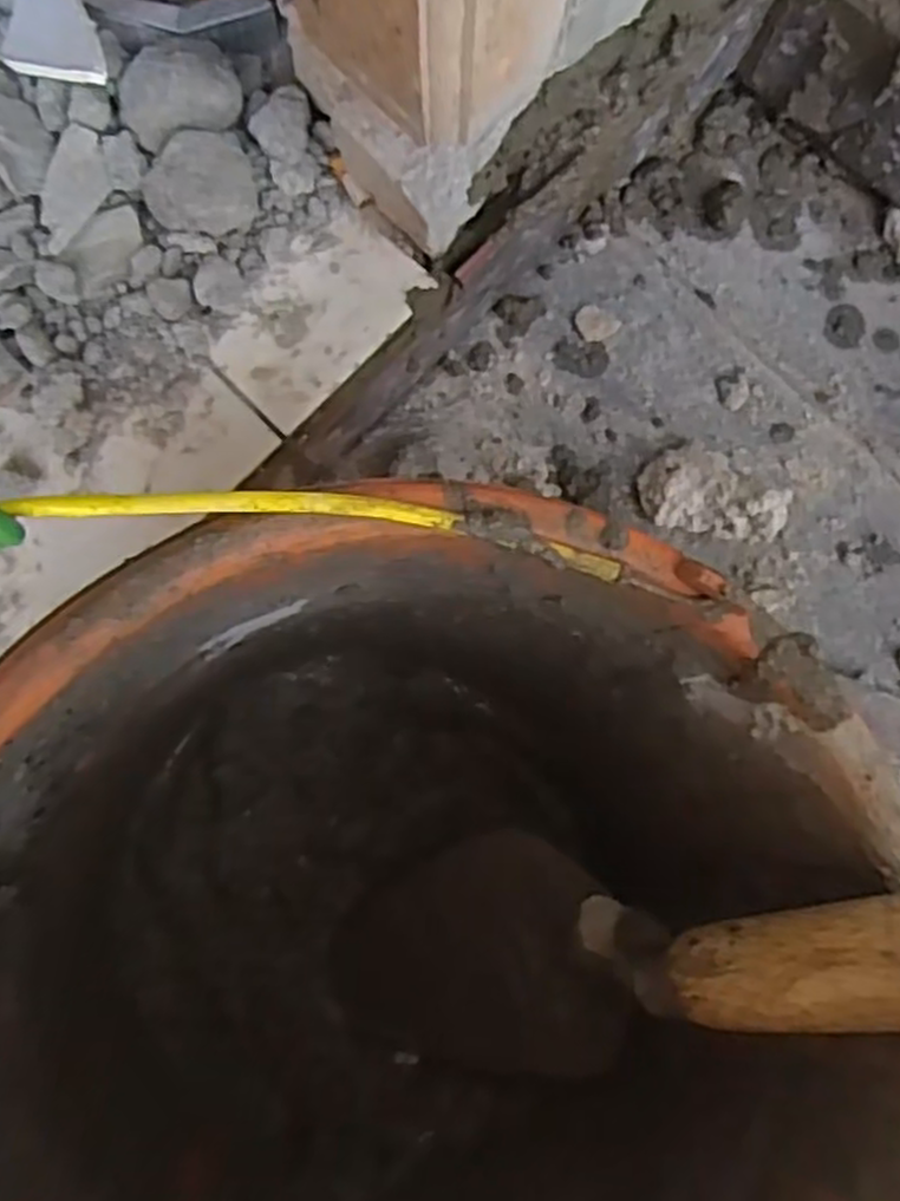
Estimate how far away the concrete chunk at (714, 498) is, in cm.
43.4
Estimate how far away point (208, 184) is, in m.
0.354
